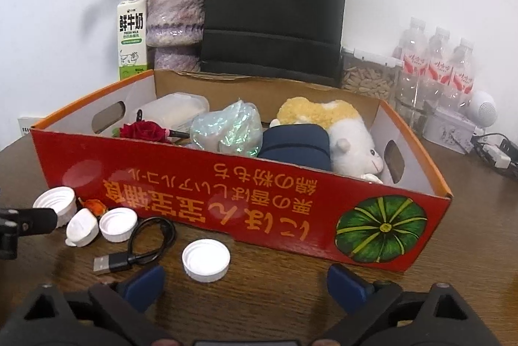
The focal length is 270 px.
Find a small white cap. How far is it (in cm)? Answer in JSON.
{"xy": [206, 258], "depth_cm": 17.0}
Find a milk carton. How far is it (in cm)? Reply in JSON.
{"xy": [132, 55], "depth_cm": 52.3}
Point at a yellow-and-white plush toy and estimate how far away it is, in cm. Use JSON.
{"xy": [353, 155], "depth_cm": 24.5}
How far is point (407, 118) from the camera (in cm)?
41.5
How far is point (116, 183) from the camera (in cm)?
18.8
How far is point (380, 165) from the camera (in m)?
0.259
